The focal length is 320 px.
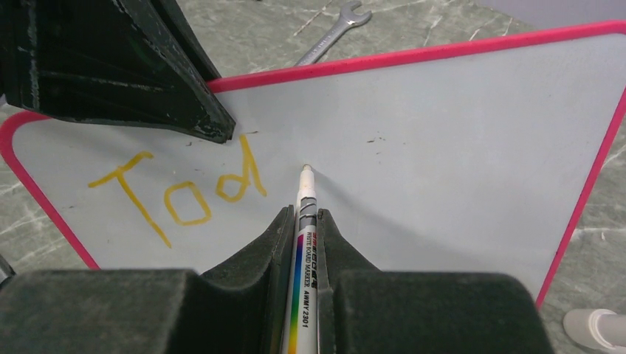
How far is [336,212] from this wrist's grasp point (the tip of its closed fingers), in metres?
0.06

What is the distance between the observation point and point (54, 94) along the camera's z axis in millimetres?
125

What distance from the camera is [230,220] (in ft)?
0.67

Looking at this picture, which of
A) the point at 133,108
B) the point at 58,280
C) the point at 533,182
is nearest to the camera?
the point at 58,280

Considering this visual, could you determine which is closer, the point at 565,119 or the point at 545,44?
the point at 545,44

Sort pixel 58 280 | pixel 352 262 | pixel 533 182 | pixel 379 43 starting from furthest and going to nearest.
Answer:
pixel 379 43 → pixel 533 182 → pixel 352 262 → pixel 58 280

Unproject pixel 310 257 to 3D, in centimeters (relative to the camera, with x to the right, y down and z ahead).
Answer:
(-0.3, 3.0, 11.8)

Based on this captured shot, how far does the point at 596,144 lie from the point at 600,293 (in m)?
0.23

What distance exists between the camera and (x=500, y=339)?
0.096ft

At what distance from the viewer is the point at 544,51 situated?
166mm

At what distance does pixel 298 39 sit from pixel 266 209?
37.5cm

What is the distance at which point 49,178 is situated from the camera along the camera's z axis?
6.95 inches

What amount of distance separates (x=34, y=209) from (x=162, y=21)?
1.411 ft

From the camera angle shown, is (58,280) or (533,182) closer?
(58,280)

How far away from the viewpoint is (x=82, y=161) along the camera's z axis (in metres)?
0.17

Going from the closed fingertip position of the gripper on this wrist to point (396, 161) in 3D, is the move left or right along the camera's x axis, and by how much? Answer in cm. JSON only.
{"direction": "right", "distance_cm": 5.3}

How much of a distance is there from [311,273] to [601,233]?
1.347 feet

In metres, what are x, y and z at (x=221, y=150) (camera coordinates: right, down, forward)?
(-0.054, -0.014, 0.178)

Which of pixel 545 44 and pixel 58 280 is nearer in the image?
pixel 58 280

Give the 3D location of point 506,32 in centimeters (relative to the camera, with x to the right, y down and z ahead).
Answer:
(28.5, -21.8, 48.2)

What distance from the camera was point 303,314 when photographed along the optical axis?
0.319 feet

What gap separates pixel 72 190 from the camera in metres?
0.18

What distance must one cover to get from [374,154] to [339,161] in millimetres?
21

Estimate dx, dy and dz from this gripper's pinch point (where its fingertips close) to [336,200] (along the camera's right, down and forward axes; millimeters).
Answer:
(17, -2, 55)

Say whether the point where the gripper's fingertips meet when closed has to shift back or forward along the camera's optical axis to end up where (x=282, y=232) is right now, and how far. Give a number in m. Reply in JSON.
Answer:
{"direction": "back", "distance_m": 0.037}

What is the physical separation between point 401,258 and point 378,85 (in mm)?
135

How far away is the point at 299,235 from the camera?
0.13 m
